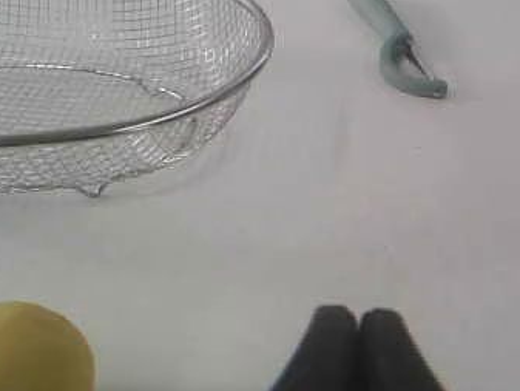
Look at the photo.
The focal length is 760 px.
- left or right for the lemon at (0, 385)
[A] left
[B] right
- A
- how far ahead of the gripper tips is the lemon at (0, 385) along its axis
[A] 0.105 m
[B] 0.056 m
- A
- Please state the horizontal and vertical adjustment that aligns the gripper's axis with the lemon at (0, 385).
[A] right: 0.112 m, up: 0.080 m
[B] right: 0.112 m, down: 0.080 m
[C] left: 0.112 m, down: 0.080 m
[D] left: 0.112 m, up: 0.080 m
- C
